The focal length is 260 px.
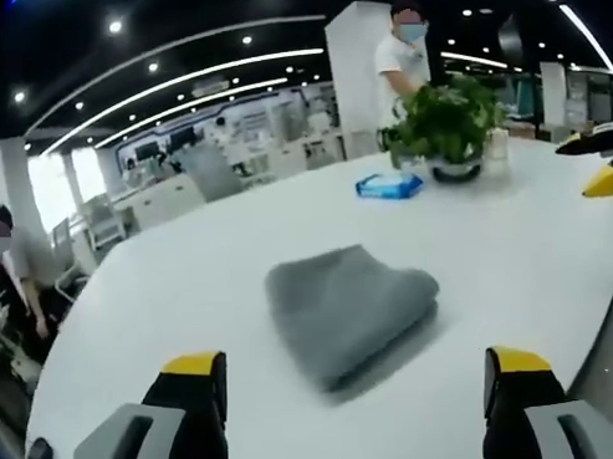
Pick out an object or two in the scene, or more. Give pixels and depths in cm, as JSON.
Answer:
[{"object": "folded grey towel", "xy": [351, 307], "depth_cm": 28.2}, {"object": "white table", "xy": [540, 250], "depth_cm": 30.9}]

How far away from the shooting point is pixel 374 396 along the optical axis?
0.208m

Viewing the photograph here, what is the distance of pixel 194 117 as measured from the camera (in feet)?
16.491

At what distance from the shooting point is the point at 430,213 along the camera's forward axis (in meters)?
0.534

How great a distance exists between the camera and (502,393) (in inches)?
2.24

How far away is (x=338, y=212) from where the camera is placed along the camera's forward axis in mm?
660

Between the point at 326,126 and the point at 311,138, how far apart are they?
0.474m

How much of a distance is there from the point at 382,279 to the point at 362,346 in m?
0.099

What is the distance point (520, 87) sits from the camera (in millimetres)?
1183

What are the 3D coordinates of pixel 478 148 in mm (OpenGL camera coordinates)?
(462, 233, -592)

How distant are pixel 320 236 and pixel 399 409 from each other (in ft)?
1.310

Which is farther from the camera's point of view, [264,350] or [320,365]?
[264,350]

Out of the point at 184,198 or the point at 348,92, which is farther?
the point at 348,92

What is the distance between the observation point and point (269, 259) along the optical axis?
515 millimetres

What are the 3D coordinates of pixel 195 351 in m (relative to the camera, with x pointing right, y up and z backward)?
(-0.163, -0.166, -0.322)

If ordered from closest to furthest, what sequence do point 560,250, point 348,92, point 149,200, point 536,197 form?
point 560,250 < point 536,197 < point 149,200 < point 348,92

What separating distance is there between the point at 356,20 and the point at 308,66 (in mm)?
2337

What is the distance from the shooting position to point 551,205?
0.420 meters
